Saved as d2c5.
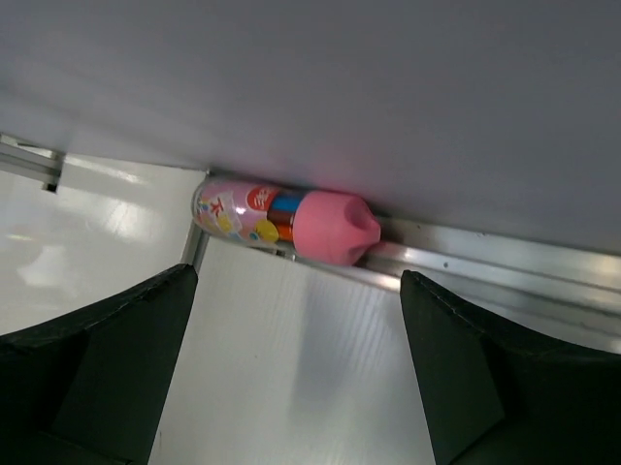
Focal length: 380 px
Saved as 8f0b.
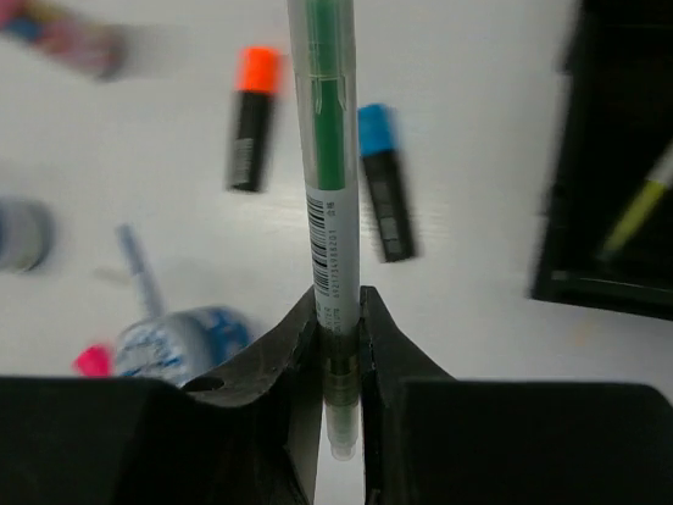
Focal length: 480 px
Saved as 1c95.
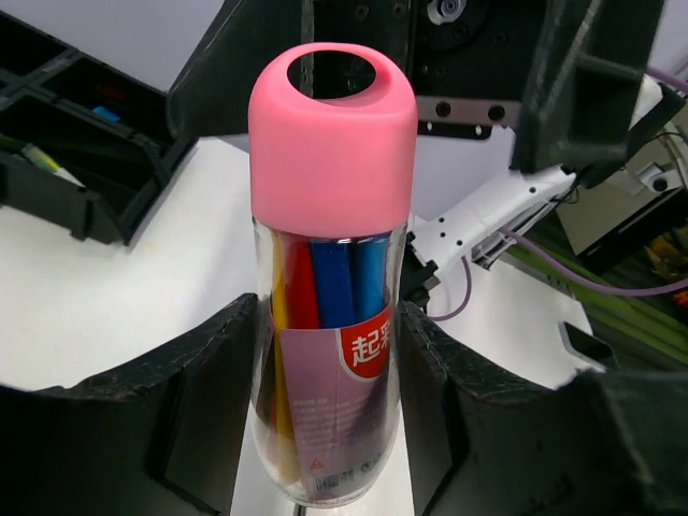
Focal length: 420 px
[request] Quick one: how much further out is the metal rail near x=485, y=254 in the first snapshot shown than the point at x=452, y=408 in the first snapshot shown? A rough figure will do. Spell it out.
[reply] ten centimetres
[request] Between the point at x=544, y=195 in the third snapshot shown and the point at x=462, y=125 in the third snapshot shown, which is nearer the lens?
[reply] the point at x=462, y=125 in the third snapshot shown
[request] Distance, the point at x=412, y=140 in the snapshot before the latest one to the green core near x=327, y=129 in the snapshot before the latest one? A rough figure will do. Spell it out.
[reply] twenty-five centimetres
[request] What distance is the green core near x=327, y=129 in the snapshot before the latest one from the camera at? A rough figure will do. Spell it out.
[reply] eight centimetres
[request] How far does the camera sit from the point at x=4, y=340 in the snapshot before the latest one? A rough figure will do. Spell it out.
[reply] forty-five centimetres
